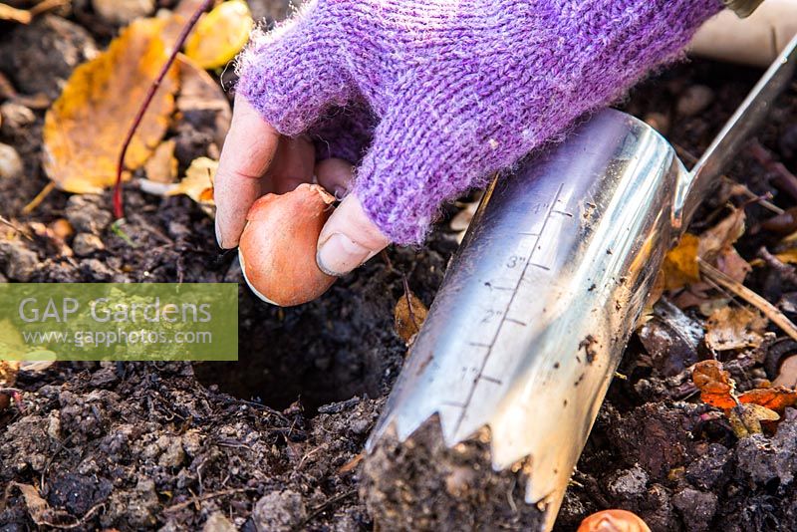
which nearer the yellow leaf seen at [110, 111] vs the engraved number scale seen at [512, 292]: engraved number scale
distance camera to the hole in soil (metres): 0.434
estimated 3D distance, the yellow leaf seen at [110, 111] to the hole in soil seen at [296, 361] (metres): 0.135
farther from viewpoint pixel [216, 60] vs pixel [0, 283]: pixel [216, 60]
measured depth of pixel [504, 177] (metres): 0.367
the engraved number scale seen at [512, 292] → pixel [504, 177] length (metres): 0.052
